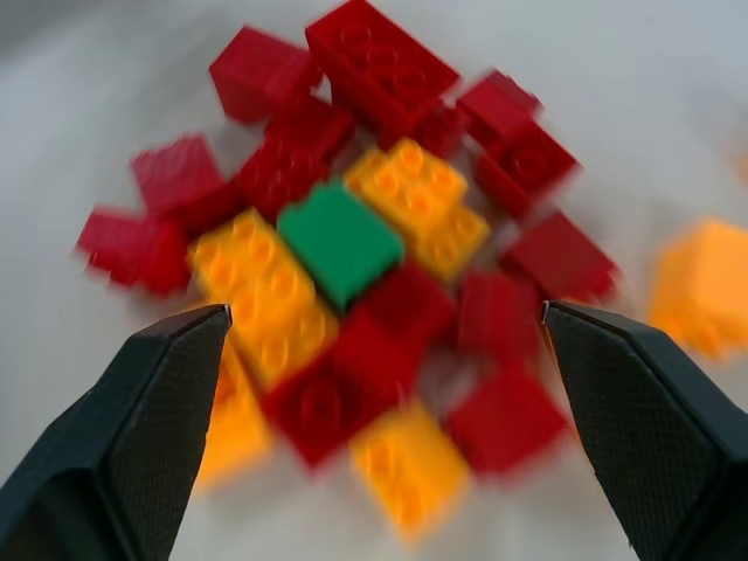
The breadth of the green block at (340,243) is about 0.040 m.
